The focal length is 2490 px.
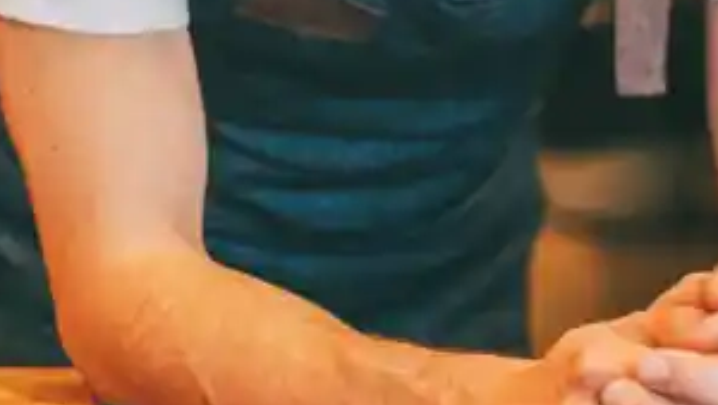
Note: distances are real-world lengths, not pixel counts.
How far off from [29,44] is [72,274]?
12 cm

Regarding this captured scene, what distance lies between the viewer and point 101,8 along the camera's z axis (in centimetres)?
132

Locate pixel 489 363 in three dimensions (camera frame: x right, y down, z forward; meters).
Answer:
(0.06, 0.08, 1.21)

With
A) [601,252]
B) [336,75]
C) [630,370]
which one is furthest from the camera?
[601,252]

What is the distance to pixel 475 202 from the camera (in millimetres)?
1730

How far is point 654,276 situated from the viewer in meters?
4.20

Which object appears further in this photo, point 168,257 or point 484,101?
point 484,101

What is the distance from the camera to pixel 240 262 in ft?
5.48

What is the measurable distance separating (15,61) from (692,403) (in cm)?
44

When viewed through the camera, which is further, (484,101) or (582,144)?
(582,144)

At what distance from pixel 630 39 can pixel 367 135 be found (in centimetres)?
26

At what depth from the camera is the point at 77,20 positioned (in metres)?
1.32

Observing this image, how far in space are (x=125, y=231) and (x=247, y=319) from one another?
0.09 m

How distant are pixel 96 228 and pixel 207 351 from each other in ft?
0.36

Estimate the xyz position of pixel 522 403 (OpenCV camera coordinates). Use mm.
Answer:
(76, 94, 1161)

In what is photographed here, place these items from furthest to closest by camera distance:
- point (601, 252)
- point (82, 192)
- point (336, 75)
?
point (601, 252) > point (336, 75) > point (82, 192)

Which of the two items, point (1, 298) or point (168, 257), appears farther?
point (1, 298)

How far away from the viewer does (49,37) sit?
1.33m

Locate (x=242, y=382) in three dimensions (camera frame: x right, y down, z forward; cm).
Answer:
(-6, 9, 122)

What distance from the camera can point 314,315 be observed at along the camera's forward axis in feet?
4.16

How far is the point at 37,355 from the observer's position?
5.63 ft

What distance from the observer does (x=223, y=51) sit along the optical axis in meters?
1.53

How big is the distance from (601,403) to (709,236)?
10.7 ft
